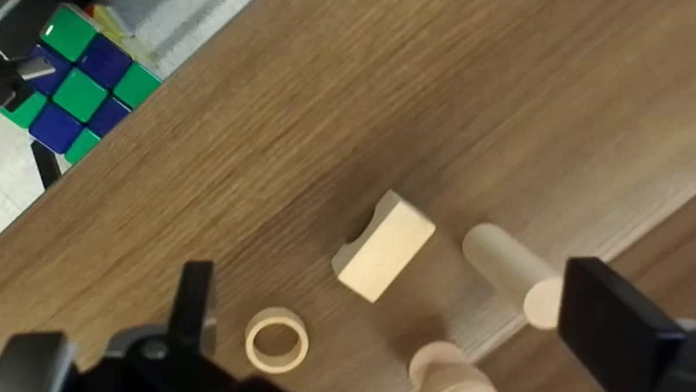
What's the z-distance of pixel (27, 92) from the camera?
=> About 415 millimeters.
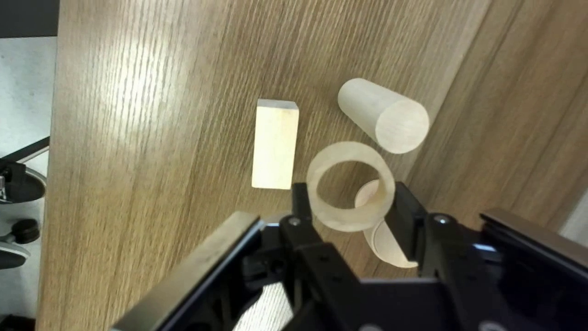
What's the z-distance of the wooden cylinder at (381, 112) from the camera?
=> About 173 millimeters.
